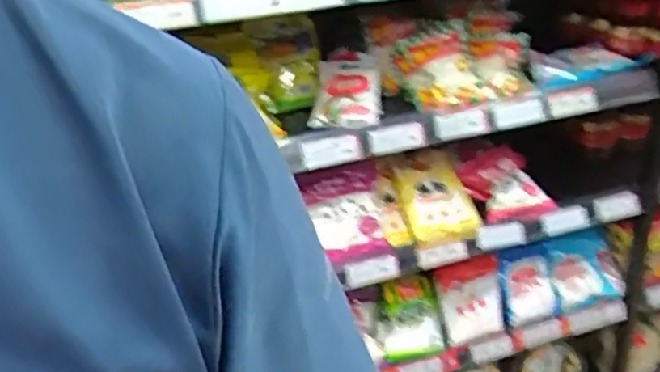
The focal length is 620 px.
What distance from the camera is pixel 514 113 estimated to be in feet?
3.361

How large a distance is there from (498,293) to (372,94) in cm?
50.2

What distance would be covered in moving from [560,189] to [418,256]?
0.442m

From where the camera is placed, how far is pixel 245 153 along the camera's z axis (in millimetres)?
216

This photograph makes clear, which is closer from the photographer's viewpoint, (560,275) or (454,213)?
(454,213)

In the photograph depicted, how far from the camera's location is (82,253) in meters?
0.179

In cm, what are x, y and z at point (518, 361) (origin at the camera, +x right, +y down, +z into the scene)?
(39.4, 36.7, 130.0)

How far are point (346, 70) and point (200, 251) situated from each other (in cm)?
91.3

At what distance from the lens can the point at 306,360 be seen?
0.257m

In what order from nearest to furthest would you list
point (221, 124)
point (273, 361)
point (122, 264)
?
point (122, 264) → point (221, 124) → point (273, 361)

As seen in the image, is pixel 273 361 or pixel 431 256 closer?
pixel 273 361

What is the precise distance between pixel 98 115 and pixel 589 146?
4.327ft

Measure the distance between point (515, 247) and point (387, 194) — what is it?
278 millimetres

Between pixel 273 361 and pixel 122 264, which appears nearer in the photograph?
pixel 122 264

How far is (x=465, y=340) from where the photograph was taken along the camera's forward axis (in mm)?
1251

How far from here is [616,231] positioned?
4.288ft

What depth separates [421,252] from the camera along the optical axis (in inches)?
43.59

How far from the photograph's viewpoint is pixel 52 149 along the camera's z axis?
0.178 metres

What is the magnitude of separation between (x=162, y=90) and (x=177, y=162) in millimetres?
27

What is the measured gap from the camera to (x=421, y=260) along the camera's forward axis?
110.0 centimetres

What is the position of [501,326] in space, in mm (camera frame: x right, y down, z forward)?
(347, 284, 1258)

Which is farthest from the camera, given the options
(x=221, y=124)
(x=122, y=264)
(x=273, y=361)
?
(x=273, y=361)

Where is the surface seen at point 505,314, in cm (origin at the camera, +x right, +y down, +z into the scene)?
(35.7, 26.1, 125.8)
